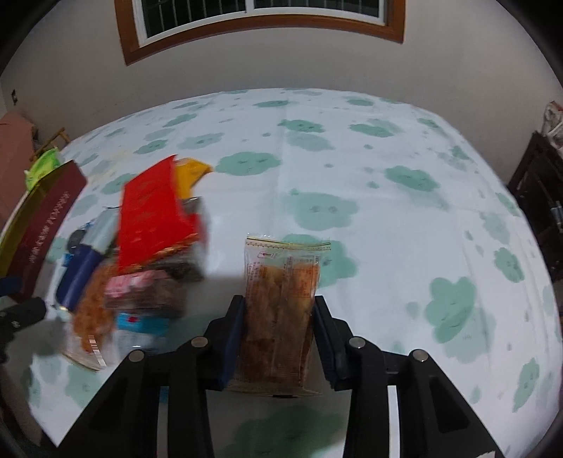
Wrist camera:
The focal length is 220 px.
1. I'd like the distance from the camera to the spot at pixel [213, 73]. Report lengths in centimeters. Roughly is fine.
84 centimetres
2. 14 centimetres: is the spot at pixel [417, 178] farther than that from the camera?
yes
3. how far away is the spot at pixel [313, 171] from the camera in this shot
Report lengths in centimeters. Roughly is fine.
21 centimetres
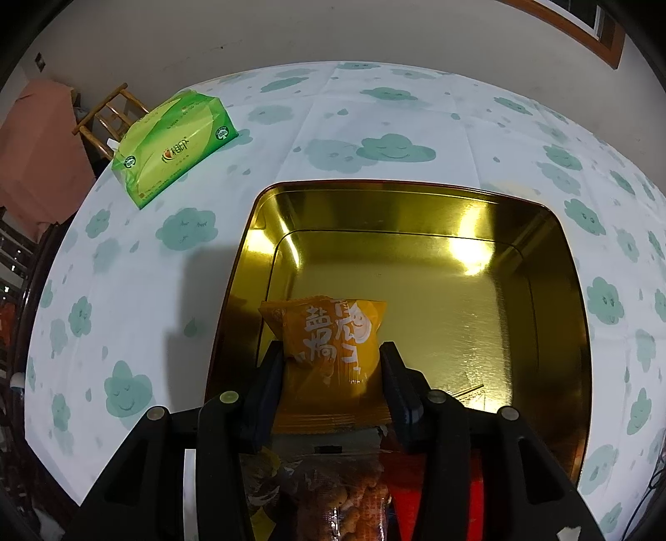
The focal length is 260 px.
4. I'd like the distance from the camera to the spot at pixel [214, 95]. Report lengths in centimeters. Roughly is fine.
31 centimetres
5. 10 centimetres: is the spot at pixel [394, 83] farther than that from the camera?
yes
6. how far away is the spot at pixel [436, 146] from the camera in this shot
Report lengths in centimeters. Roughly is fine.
20 centimetres
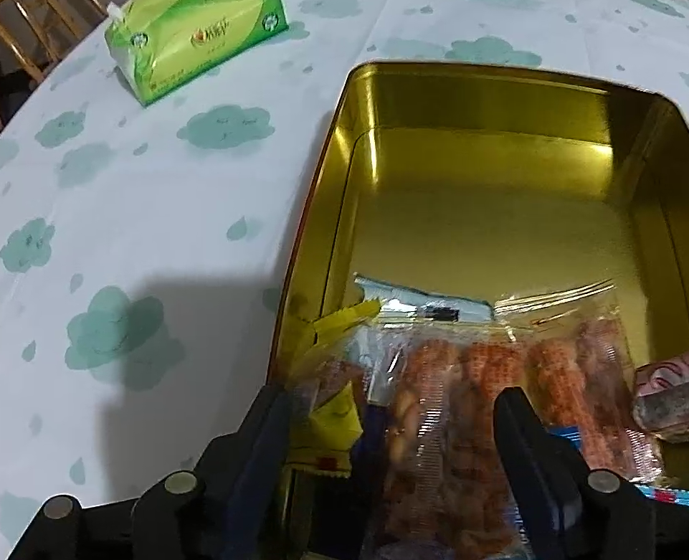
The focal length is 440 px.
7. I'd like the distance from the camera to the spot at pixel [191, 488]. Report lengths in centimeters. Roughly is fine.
7 centimetres
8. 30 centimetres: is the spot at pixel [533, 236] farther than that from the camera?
no
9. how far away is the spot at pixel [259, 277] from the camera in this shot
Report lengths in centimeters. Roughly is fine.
21 centimetres
